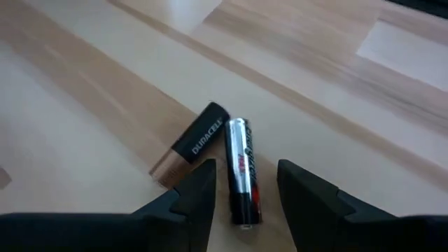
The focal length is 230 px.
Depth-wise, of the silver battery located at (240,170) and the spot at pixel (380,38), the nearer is the silver battery located at (240,170).
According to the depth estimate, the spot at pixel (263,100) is 128 mm from the camera.
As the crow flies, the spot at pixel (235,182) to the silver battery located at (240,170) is 6 mm.
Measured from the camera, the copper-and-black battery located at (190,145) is 107 mm away.
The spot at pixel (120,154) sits 121 mm from the camera.
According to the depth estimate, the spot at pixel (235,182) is 100 mm from the camera.
